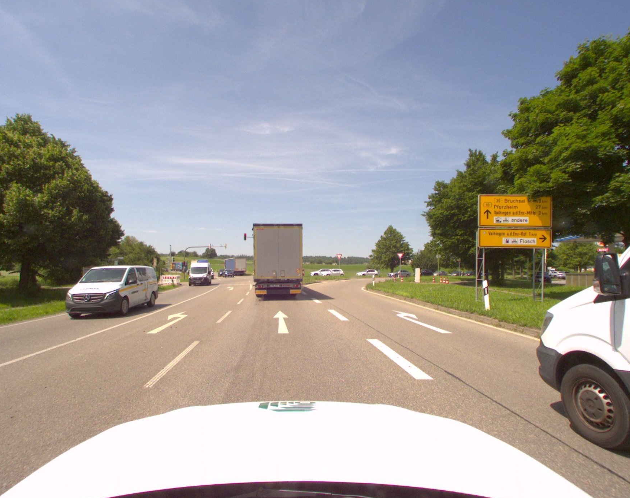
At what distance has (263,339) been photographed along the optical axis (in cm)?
761

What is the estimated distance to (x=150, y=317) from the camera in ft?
37.4

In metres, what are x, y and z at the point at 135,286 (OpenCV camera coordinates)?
(-7.08, 1.48, 13.12)

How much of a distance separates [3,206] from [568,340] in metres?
23.2

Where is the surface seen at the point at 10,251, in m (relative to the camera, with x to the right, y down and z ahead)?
(-16.38, 0.10, 17.38)

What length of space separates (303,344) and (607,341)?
5.00 metres

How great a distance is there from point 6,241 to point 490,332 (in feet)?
71.6

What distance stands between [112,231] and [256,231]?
1178 centimetres

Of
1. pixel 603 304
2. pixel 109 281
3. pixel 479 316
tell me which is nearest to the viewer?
pixel 603 304

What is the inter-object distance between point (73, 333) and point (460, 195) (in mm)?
31938

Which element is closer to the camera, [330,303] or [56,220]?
[330,303]

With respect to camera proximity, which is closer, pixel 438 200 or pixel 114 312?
pixel 114 312

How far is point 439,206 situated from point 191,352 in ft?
102

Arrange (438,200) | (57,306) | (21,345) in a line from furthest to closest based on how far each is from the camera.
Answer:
(438,200) > (57,306) > (21,345)

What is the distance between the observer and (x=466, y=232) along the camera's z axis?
34.1 metres

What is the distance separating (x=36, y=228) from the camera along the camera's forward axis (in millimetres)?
17223

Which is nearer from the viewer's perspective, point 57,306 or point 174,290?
point 57,306

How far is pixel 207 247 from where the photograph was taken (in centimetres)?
5891

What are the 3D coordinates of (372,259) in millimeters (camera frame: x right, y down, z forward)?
(12274, 2373, 78327)

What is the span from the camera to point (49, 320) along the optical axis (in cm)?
1119

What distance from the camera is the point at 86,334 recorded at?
8057mm

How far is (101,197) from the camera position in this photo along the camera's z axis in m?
23.6

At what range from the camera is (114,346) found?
6.76 m
